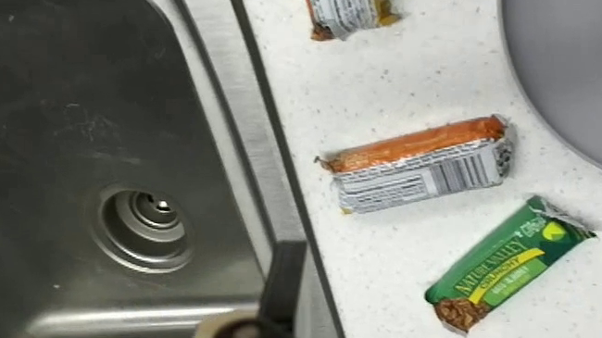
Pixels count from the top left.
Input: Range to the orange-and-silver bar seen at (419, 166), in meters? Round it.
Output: approx. 0.40m
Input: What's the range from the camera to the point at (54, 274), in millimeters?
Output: approx. 606mm
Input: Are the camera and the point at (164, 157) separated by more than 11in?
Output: yes
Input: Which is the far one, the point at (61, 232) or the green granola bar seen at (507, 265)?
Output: the point at (61, 232)
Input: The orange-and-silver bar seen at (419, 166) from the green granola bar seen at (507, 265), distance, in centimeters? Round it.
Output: approx. 10cm
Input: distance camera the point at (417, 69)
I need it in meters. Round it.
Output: approx. 0.40m
